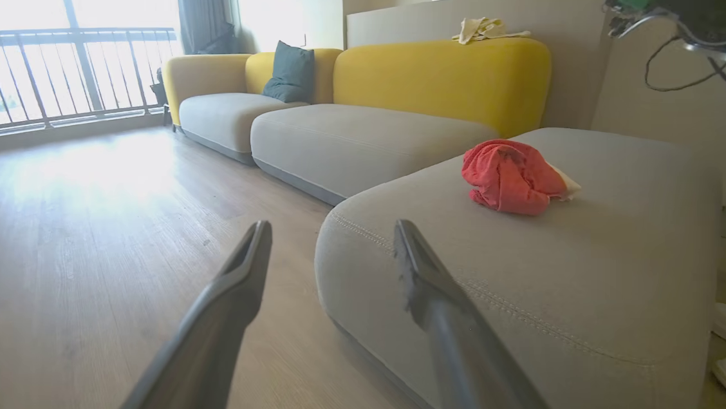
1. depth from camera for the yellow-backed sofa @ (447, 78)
1.33 metres
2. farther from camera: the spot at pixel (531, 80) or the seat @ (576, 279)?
the spot at pixel (531, 80)
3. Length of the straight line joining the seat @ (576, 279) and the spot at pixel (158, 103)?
3.49 metres
